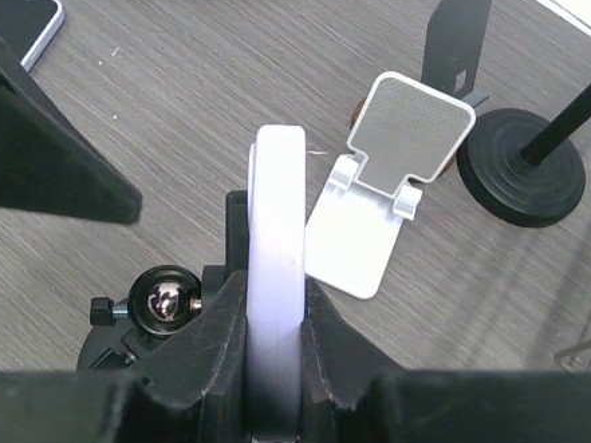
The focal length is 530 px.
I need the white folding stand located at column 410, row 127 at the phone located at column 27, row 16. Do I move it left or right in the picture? left
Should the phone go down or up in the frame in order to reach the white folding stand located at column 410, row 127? down
